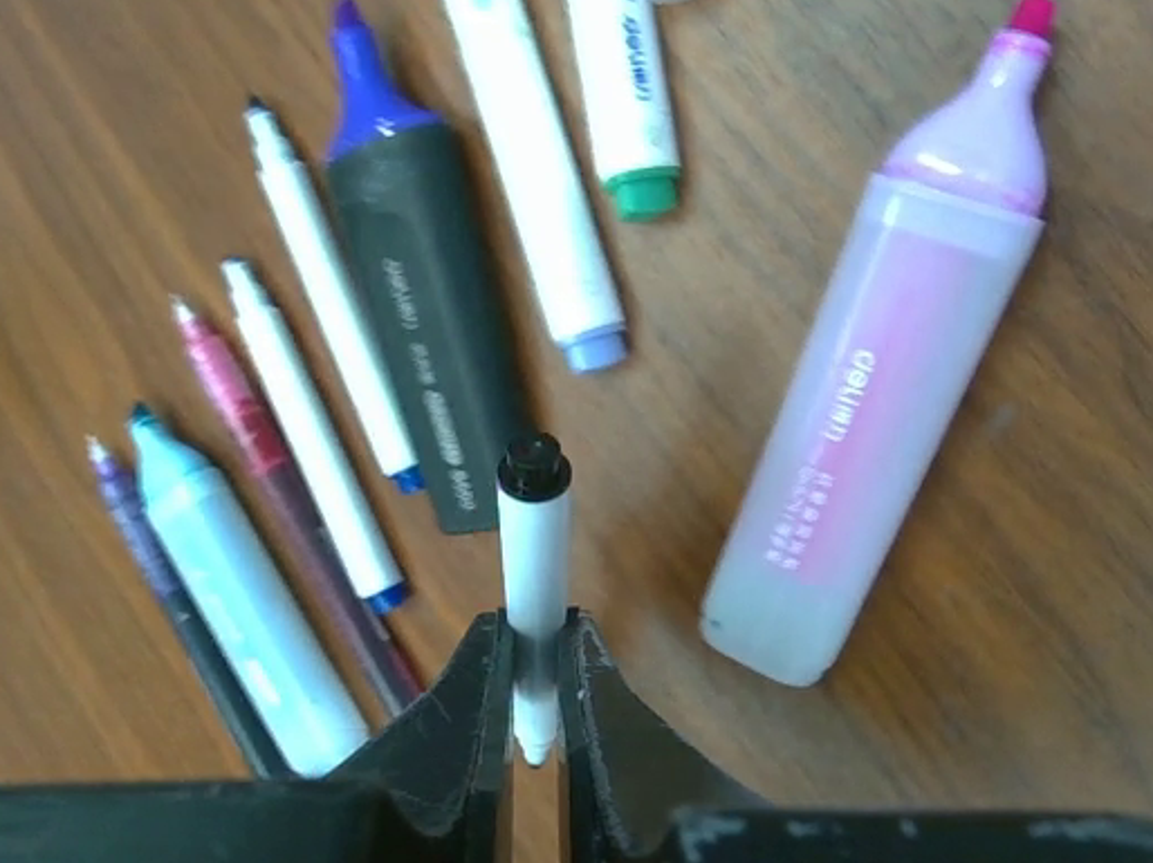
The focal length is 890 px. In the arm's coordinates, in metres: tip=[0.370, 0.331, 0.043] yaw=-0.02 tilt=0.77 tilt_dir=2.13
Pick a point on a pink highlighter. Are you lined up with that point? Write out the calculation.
Pink highlighter: pixel (947, 223)
Spot straight below the gripper: (606, 585)
Offset right in the picture ~ 0.056 m
Offset up in the picture ~ 0.065 m
Picture right, in the arm's axes = (cos(yaw), sin(yaw)) = (cos(-0.02), sin(-0.02)) = (1.000, -0.020)
Picture up, in the arm's axes = (-sin(yaw), cos(yaw)) = (0.020, 1.000)
Move = offset right * picture right + offset up * picture up = 0.056 * (1.000, -0.020) + 0.065 * (0.020, 1.000) = (0.057, 0.064) m
Target = tip + move = (0.370, 0.331) + (0.057, 0.064) = (0.427, 0.395) m
Distance to move = sqrt(0.057**2 + 0.064**2) = 0.086 m
Lined up (within 0.02 m)? 0.086 >= 0.02, so no
